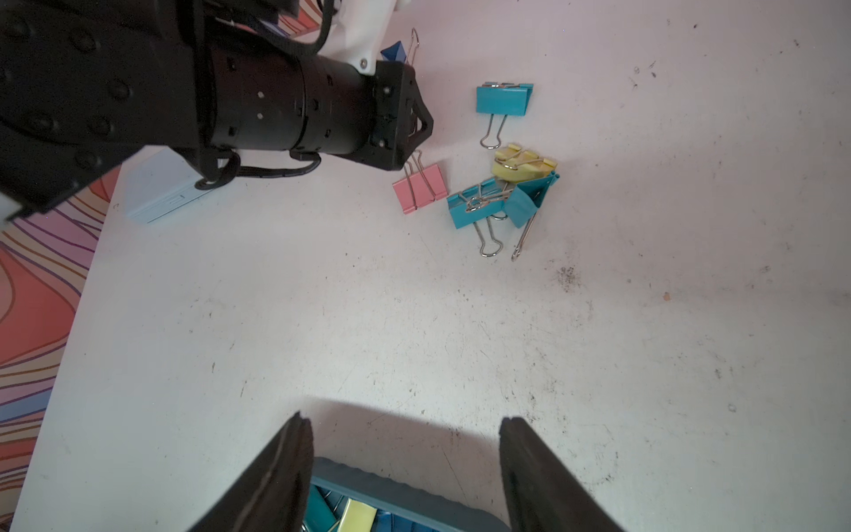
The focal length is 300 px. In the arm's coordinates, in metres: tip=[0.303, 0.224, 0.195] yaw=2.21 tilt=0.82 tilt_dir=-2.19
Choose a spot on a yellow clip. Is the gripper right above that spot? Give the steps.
Yellow clip: pixel (518, 165)
Where the gripper would land: (479, 393)
Offset right in the image ≈ 0.050 m
Offset up in the image ≈ 0.190 m
Image right, in the arm's axes = (cos(yaw), sin(yaw)) = (cos(2.21), sin(2.21)) = (-0.597, 0.803)
Image up, in the arm's axes = (-sin(yaw), cos(yaw)) = (-0.803, -0.597)
Move = offset right × image right + offset up × image up = 0.050 × (-0.597, 0.803) + 0.190 × (-0.803, -0.597) = (-0.182, -0.073) m
Target = tip + move = (0.303, 0.224) + (-0.182, -0.073) = (0.121, 0.151) m
Length of the move = √((-0.182)² + (-0.073)²) = 0.196 m
Lined up (within 0.02 m)? 0.196 ≥ 0.02, so no
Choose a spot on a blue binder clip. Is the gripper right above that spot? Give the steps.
Blue binder clip: pixel (501, 98)
Where the gripper would land: (479, 393)
Offset right in the image ≈ 0.040 m
Offset up in the image ≈ 0.262 m
Image right, in the arm's axes = (cos(yaw), sin(yaw)) = (cos(2.21), sin(2.21)) = (-0.597, 0.803)
Image up, in the arm's axes = (-sin(yaw), cos(yaw)) = (-0.803, -0.597)
Move = offset right × image right + offset up × image up = 0.040 × (-0.597, 0.803) + 0.262 × (-0.803, -0.597) = (-0.234, -0.124) m
Target = tip + move = (0.303, 0.224) + (-0.234, -0.124) = (0.069, 0.100) m
Length of the move = √((-0.234)² + (-0.124)²) = 0.265 m
Lined up (within 0.02 m)? 0.265 ≥ 0.02, so no
